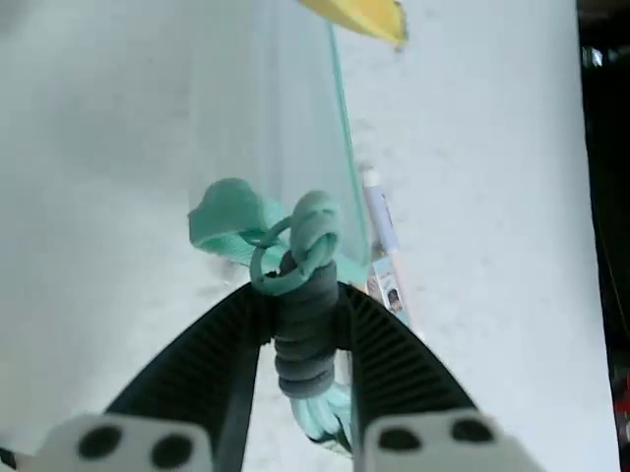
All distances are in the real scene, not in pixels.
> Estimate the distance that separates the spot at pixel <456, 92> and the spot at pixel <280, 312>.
0.314 m
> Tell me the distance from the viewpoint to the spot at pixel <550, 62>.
0.439 m
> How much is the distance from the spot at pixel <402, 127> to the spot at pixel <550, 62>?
0.208 m
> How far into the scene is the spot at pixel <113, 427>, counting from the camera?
0.076 m
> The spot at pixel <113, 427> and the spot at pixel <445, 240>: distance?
0.314 m
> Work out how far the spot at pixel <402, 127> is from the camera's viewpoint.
0.344 m
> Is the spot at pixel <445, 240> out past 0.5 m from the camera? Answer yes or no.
no
